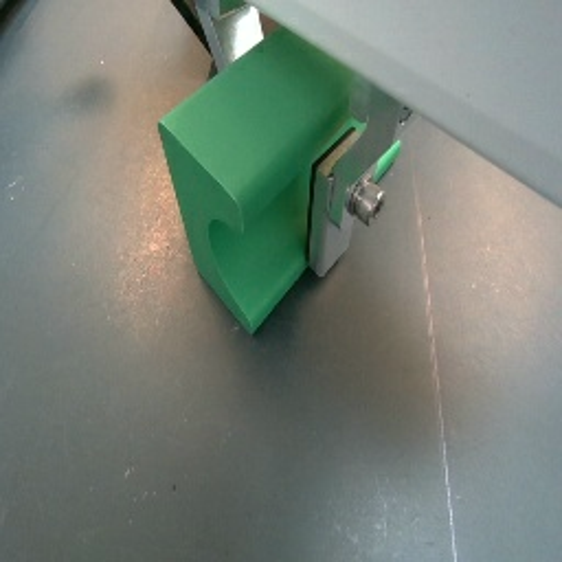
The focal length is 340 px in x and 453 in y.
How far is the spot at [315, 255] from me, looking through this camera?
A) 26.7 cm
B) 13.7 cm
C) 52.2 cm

B)

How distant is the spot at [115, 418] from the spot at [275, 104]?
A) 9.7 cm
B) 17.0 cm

A)

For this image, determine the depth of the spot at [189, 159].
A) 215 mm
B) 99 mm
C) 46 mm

B)

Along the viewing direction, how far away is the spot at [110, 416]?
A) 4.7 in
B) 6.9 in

A)

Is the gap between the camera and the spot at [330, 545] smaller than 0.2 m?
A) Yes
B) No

A)

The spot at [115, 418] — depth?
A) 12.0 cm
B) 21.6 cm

A)

